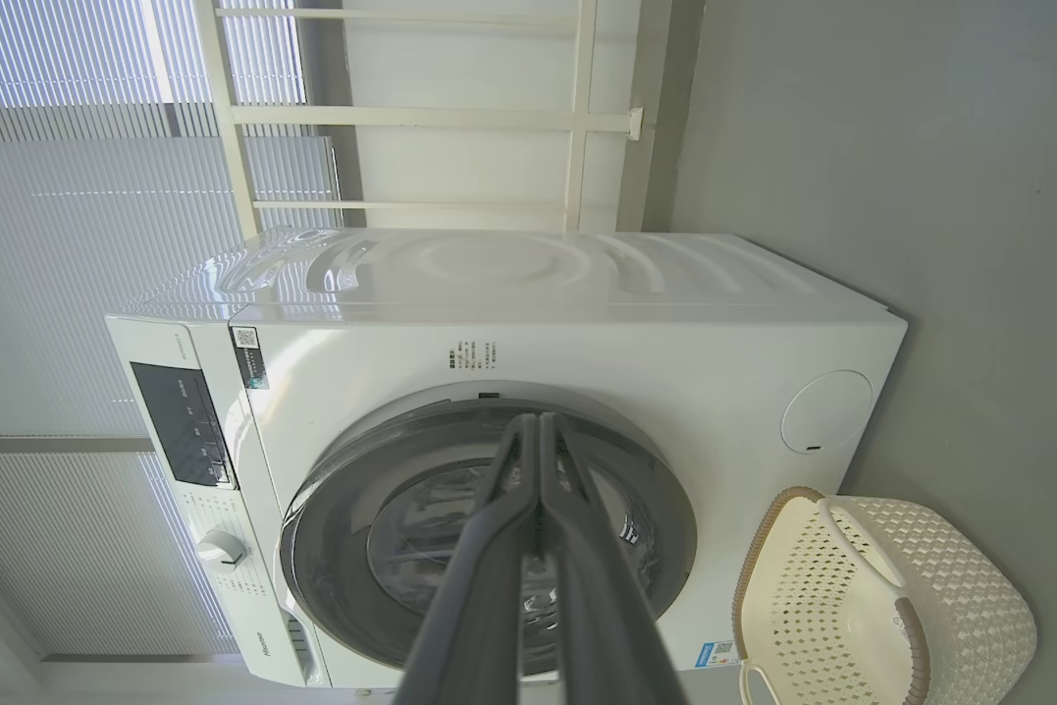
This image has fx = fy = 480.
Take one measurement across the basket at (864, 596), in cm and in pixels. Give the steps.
Actual size ≈ 29.0 cm
Edges: (735, 596), (1022, 596)
Size in the image = 1022 - 735 = 287 px
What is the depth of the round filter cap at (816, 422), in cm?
48.9
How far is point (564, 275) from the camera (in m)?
0.511
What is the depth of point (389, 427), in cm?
42.3
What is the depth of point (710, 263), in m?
0.554
